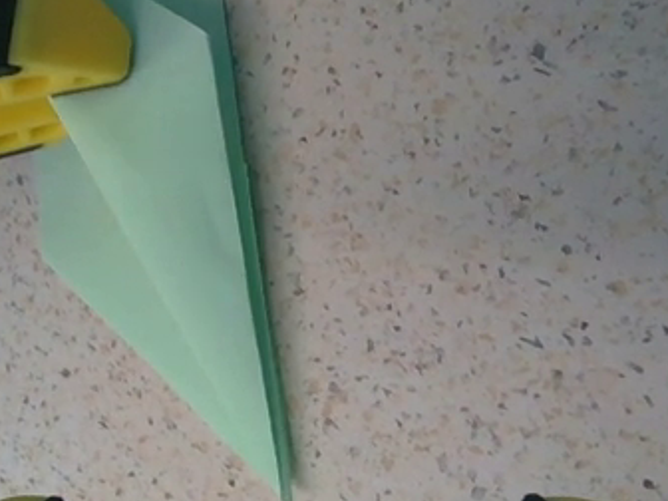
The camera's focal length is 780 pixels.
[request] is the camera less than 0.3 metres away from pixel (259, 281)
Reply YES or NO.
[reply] YES
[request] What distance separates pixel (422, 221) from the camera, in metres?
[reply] 0.200 metres
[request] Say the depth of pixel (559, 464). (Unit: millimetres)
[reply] 179 millimetres
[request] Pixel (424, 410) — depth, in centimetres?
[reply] 19.6 centimetres
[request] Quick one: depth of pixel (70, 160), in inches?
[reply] 10.5 inches
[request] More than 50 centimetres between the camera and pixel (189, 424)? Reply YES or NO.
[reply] NO
